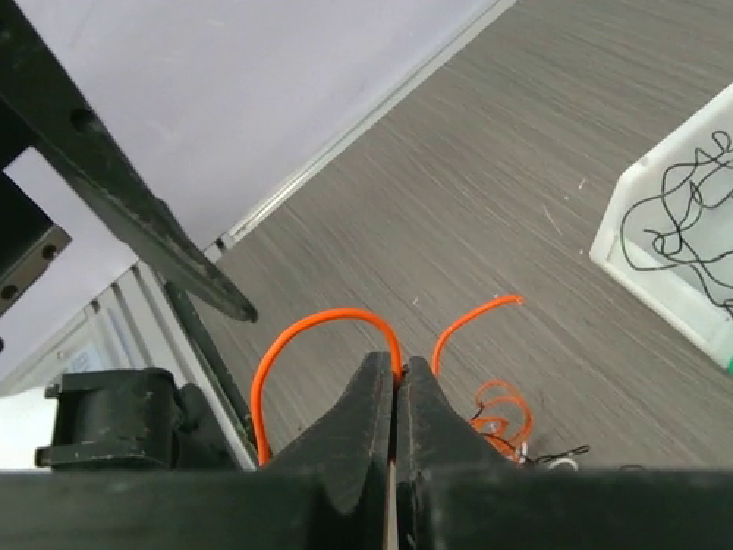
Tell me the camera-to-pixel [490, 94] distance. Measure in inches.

Around 24.5 inches.

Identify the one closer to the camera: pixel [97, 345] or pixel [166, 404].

Pixel [166, 404].

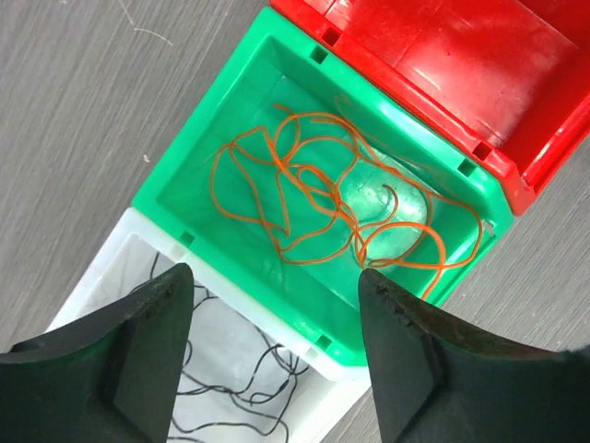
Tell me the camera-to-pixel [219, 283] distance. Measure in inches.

Around 8.2 inches.

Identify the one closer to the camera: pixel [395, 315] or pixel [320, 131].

Pixel [395, 315].

